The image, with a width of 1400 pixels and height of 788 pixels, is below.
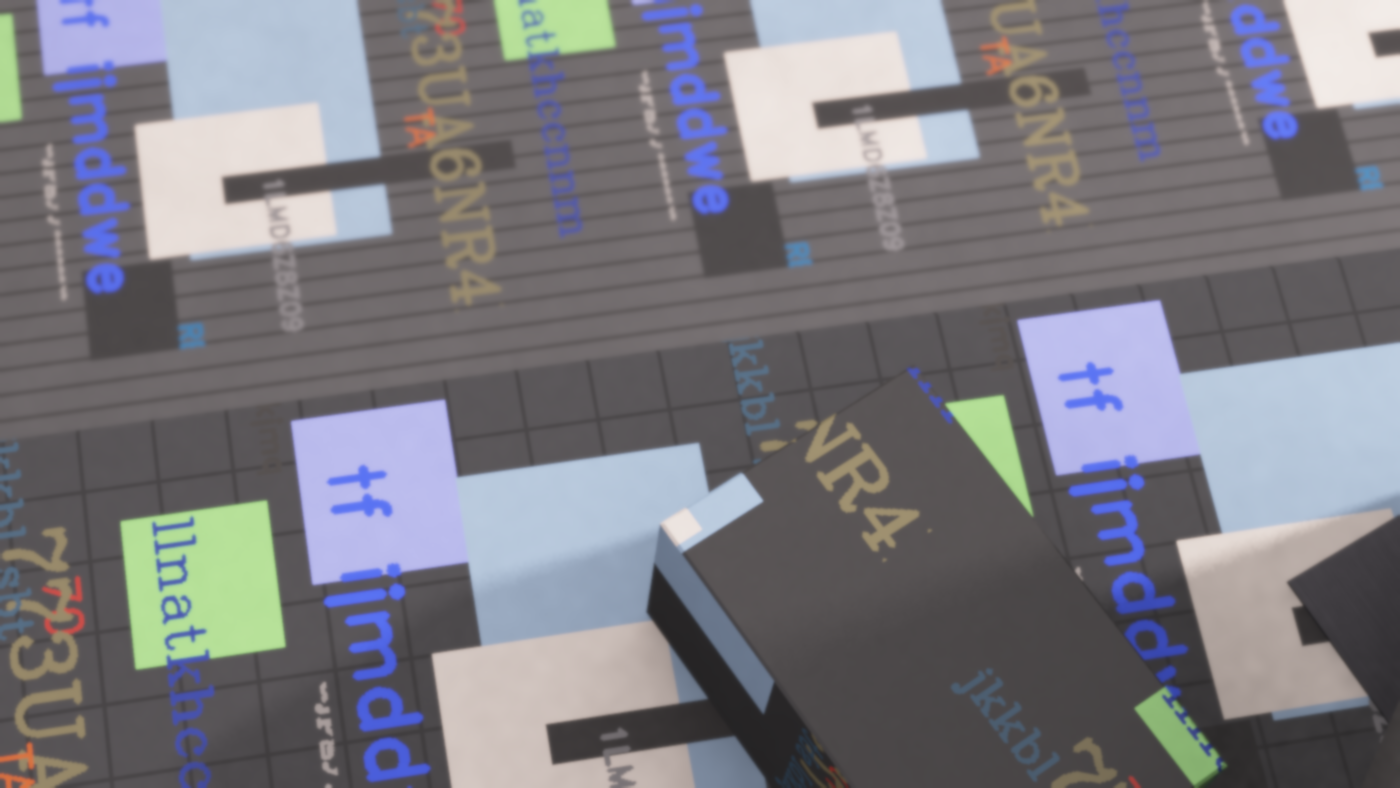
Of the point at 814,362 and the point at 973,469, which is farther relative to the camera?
the point at 814,362

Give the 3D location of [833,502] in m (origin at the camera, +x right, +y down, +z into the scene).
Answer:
(0.033, 0.026, 0.640)

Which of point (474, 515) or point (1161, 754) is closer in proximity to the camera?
point (1161, 754)

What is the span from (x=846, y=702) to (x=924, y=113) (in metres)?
0.949

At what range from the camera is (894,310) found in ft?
4.862

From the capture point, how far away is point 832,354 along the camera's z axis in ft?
2.399

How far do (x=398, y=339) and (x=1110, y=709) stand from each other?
0.877 m

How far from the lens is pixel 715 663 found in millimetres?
661

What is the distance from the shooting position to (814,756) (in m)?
0.627

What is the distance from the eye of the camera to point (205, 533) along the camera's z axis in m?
0.698

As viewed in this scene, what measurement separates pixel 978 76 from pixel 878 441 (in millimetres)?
929

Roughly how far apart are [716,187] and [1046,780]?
91.6cm

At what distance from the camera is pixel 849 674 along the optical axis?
62.3cm

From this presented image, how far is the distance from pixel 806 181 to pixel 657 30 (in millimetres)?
130

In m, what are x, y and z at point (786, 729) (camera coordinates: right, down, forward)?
(0.021, 0.081, 0.636)

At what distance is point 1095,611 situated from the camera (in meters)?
0.634

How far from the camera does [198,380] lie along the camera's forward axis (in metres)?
1.436

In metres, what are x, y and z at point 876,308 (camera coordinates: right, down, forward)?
(0.100, -0.048, 1.482)

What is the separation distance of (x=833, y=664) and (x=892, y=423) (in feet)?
0.212

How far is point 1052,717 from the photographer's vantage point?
62.2cm
